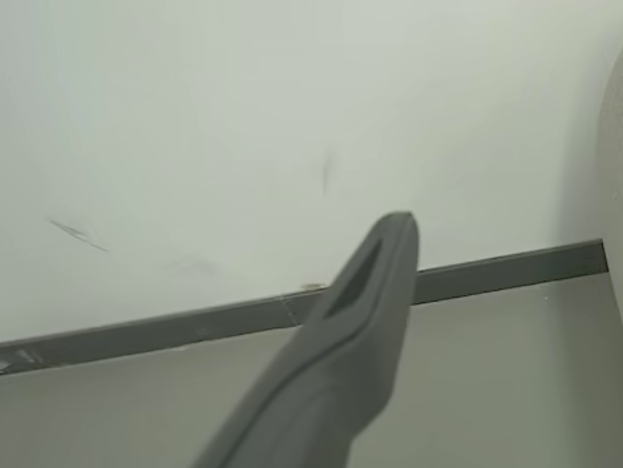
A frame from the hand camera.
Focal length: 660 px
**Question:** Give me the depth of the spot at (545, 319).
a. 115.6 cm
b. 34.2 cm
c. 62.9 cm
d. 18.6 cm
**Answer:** c. 62.9 cm

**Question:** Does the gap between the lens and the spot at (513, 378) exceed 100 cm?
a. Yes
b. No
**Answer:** b. No

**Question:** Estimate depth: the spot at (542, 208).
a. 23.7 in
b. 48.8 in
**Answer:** a. 23.7 in

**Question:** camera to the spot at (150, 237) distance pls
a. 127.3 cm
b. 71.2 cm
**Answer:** b. 71.2 cm

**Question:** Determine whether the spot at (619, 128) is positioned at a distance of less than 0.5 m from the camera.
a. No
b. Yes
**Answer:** b. Yes

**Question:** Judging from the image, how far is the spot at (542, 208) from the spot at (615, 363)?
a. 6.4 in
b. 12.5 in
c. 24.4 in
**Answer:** a. 6.4 in

